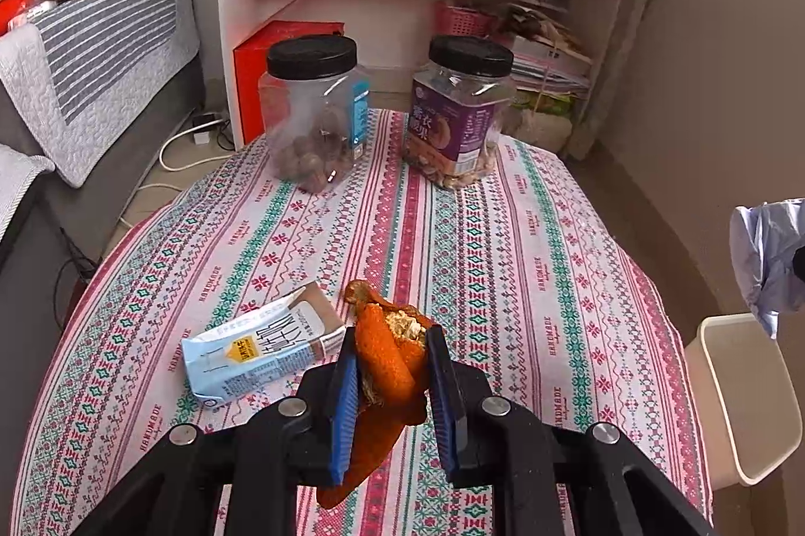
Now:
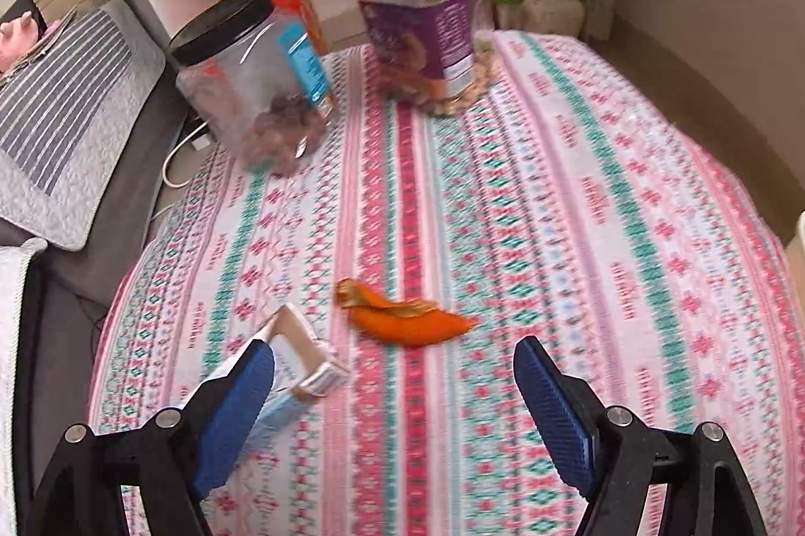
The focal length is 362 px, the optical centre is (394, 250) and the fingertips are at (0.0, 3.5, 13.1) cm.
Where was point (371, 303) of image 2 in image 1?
[375, 300]
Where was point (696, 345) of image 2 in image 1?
[598, 383]
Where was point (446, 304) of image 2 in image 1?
[423, 316]
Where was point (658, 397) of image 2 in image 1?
[567, 412]
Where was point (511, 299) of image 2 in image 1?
[470, 323]
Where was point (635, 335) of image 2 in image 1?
[555, 366]
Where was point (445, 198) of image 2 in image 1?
[434, 246]
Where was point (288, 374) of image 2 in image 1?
[307, 331]
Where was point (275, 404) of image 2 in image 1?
[293, 350]
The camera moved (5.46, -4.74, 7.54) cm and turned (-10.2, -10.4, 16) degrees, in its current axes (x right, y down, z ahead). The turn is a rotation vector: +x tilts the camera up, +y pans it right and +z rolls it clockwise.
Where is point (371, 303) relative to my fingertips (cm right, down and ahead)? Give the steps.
Match in image 1: (375, 300)
Lens distortion: small
Without the rotation = (375, 300) rotated by (10.2, 10.4, -16) degrees = (446, 230)
Shift in x = 446 - 371 = 75 px
Pixels from centre = 446 - 394 = 52 px
Depth = (focal length * move right - pixels from centre * move ahead) / shift = (362 * 5.46 - 52 * 7.54) / 75 = (1976.52 - 392.08) / 75 = 1584.44 / 75 = 21.1 cm
Right of the camera = (x - centre x) * depth / focal length = (371 - 394) * 21.1 / 362 = -1.3 cm
Down from the camera = (y - centre y) * depth / focal length = (303 - 250) * 21.1 / 362 = 3.1 cm
From the fingertips = (right, down, depth) - fingertips = (-1.3, 3.1, 21.1) - (0.0, 3.5, 13.1) = (-1.3, -0.4, 8.0) cm
Between the fingers? no
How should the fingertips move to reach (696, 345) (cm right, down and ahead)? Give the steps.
Match in image 1: (598, 383)
Lens distortion: too large to triangulate
Depth by eye ~ 16.1 cm
Right of the camera ~ 19.0 cm
Down from the camera ~ 6.0 cm
From the fingertips = (right, down, depth) - fingertips = (19.0, 6.0, 16.1) - (0.0, 3.5, 13.1) = (19.0, 2.5, 3.0) cm
Between the fingers? no
